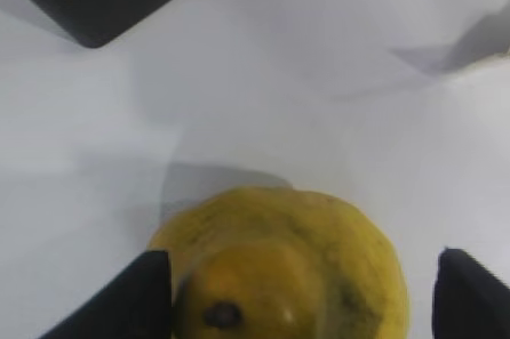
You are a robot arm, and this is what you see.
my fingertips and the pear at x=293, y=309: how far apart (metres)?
0.012 metres
